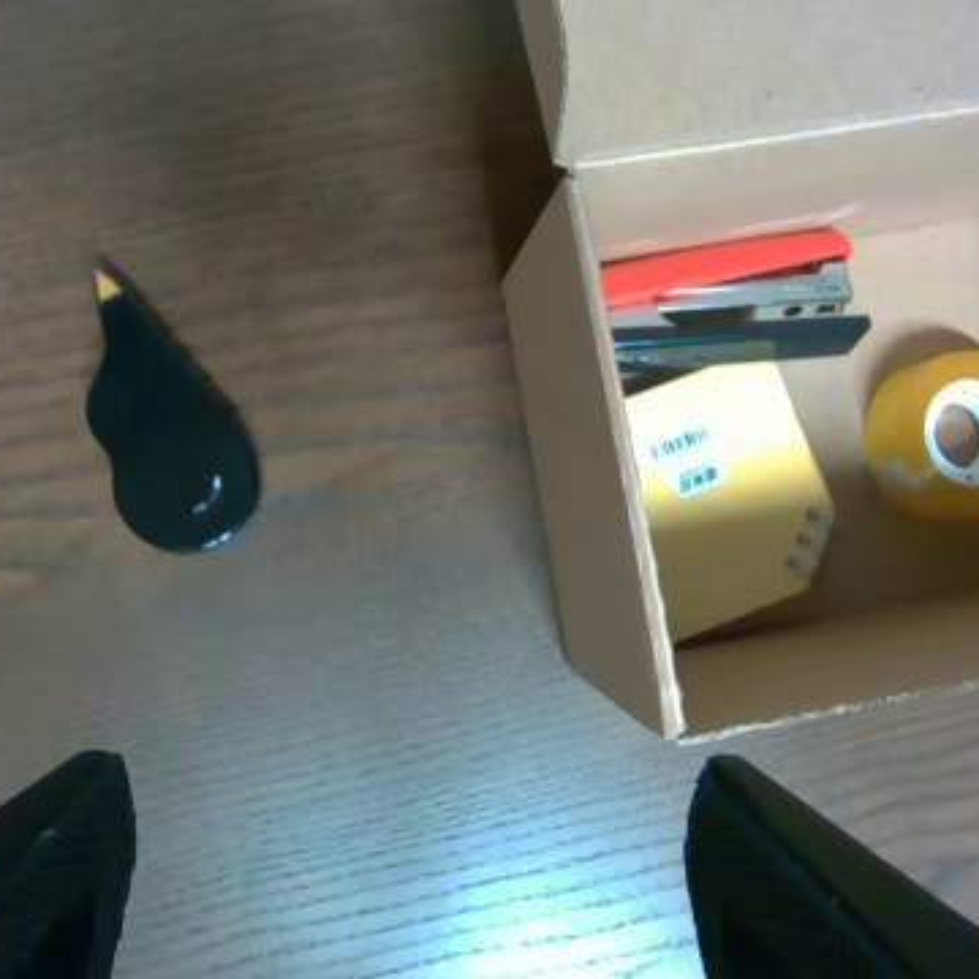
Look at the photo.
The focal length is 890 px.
Question: Which way should the barcode at x=697, y=436 slide to get closer to the centre of the photo, left or right?
Answer: left

Question: If you read the photo like a line of English text, does the barcode at x=697, y=436 come after or before the middle?
Answer: after

Question: Suppose you stand behind the camera facing the same way. Which shoulder, right or left, is the box at x=931, y=123 farther from?
Answer: left

